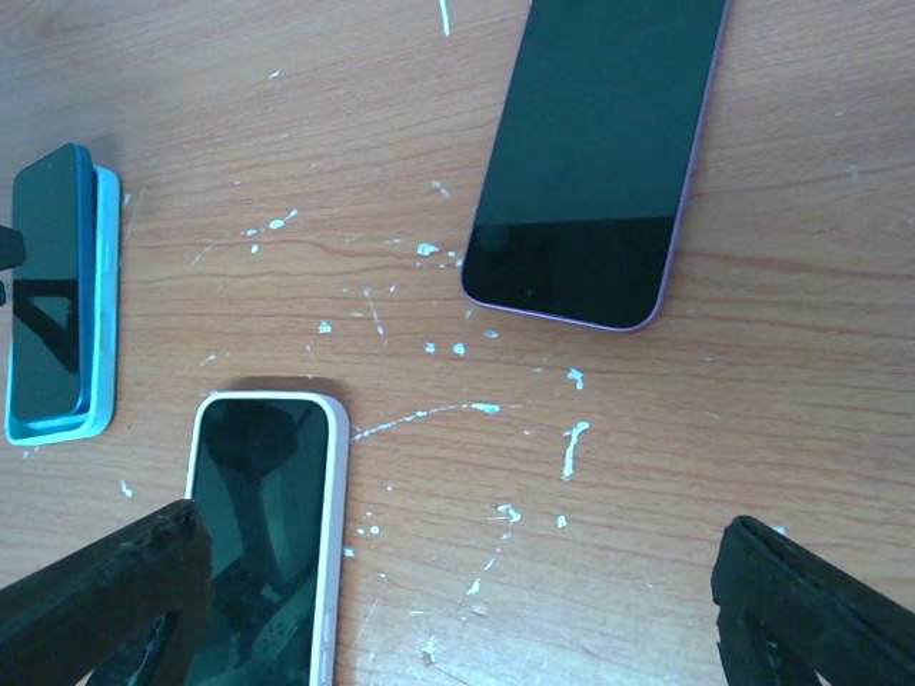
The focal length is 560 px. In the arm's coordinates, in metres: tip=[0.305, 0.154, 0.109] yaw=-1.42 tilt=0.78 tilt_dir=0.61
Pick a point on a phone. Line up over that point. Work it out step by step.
Phone: pixel (579, 210)
Where the gripper would land: (590, 490)
Offset right in the picture ≈ 0.004 m
Offset up in the picture ≈ 0.093 m
Picture right, in the arm's axes = (cos(yaw), sin(yaw)) = (cos(-1.42), sin(-1.42)) = (0.150, -0.989)
Picture up, in the arm's axes = (-sin(yaw), cos(yaw)) = (0.989, 0.150)
Move = offset right × picture right + offset up × picture up = 0.004 × (0.150, -0.989) + 0.093 × (0.989, 0.150) = (0.093, 0.010) m
Goal = tip + move = (0.305, 0.154) + (0.093, 0.010) = (0.398, 0.164) m
Distance to move = √(0.093² + 0.010²) = 0.094 m
Lined up to begin with (within 0.02 m)? 0.094 ≥ 0.02, so no
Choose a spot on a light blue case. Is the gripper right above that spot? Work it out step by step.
Light blue case: pixel (72, 428)
Where the gripper would land: (590, 490)
Offset right in the picture ≈ -0.258 m
Offset up in the picture ≈ 0.025 m
Picture right, in the arm's axes = (cos(yaw), sin(yaw)) = (cos(-1.42), sin(-1.42)) = (0.150, -0.989)
Picture up, in the arm's axes = (-sin(yaw), cos(yaw)) = (0.989, 0.150)
Move = offset right × picture right + offset up × picture up = -0.258 × (0.150, -0.989) + 0.025 × (0.989, 0.150) = (-0.014, 0.259) m
Goal = tip + move = (0.305, 0.154) + (-0.014, 0.259) = (0.291, 0.413) m
Distance to move = √((-0.014)² + 0.259²) = 0.259 m
Lined up (within 0.02 m)? 0.259 ≥ 0.02, so no
